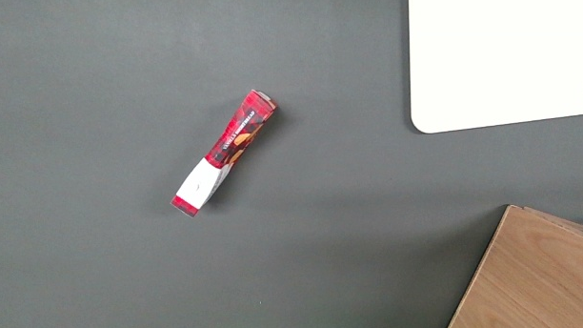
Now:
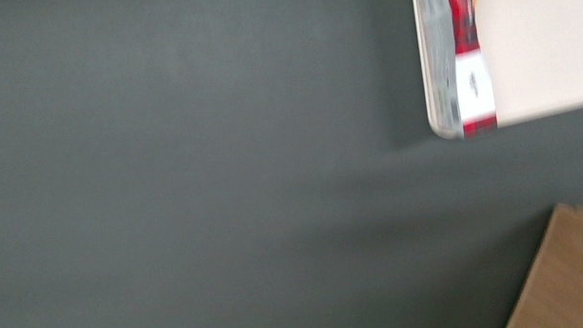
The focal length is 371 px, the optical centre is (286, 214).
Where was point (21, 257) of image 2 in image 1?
[30, 202]
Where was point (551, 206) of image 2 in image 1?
[504, 206]
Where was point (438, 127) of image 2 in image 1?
[418, 124]
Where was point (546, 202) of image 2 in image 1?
[500, 202]
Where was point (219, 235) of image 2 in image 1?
[218, 199]
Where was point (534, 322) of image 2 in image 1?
[481, 301]
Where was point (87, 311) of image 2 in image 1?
[86, 258]
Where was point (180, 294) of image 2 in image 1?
[176, 250]
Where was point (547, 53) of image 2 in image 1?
[510, 74]
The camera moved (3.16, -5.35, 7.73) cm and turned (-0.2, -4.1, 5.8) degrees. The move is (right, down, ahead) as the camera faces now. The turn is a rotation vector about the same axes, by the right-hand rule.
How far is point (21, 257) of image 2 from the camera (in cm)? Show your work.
Match in image 1: (30, 202)
Lens distortion: small
Without the rotation = (30, 202) rotated by (0.2, 4.1, -5.8) degrees = (67, 225)
Shift in x = 67 − 21 = 46 px
Pixels from centre = 67 − 286 = -219 px
Depth = (focal length × move right − pixels from centre × move ahead) / shift = (371 × 3.16 − (-219) × 7.73) / 46 = (1172.36 − (-1692.87)) / 46 = 2865.23 / 46 = 62.3 cm
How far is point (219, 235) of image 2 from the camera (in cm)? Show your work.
Match in image 1: (218, 199)
Lens distortion: small
Without the rotation = (218, 199) rotated by (0.2, 4.1, -5.8) degrees = (244, 203)
Shift in y = 203 − 235 = -32 px
Pixels from centre = 203 − 214 = -11 px
Depth = (focal length × move down − pixels from centre × move ahead) / shift = (371 × (-5.35) − (-11) × 7.73) / (-32) = (-1984.85 − (-85.03)) / (-32) = -1899.82 / (-32) = 59.4 cm
